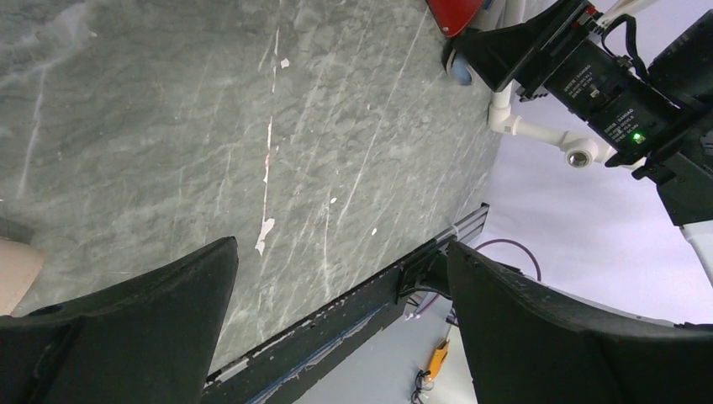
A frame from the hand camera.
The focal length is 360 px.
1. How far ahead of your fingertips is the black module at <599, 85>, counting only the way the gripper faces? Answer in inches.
Something like 7.9 in.
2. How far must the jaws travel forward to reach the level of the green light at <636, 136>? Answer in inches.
Estimated 6.3 in.
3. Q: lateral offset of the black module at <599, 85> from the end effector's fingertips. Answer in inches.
I'd say 8.6 in right.
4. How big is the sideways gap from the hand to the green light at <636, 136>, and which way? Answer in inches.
Approximately 9.6 in right.
